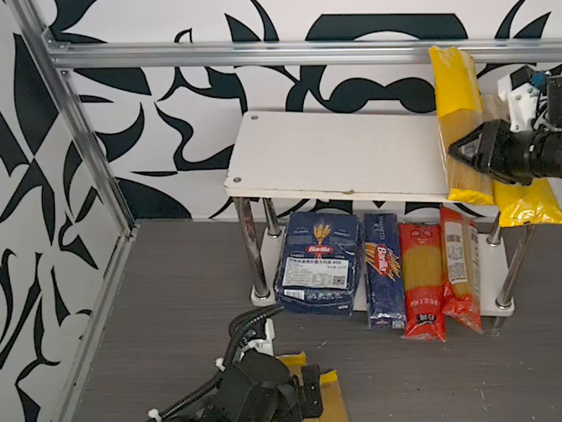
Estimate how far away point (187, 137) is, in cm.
110.3
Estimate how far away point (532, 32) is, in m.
0.934
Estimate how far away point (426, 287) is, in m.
1.001
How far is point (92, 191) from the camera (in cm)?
115.1
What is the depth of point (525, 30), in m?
0.934
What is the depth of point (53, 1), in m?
0.896
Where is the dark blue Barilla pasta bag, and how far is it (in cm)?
(317, 251), 99.7 cm
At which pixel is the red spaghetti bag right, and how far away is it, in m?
(423, 277), 1.016 m
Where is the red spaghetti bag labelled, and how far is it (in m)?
(459, 241), 1.052 m
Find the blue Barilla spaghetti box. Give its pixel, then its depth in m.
(382, 237), 1.066 m
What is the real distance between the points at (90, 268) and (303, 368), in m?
0.691
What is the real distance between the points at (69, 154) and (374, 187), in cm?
66.4
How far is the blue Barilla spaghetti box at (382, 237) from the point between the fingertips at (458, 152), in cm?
31.5
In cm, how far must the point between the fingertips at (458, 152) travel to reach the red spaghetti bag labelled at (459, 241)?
29.4
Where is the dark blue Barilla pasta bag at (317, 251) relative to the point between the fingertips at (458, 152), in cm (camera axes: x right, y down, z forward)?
-22.4, 13.7, 21.0
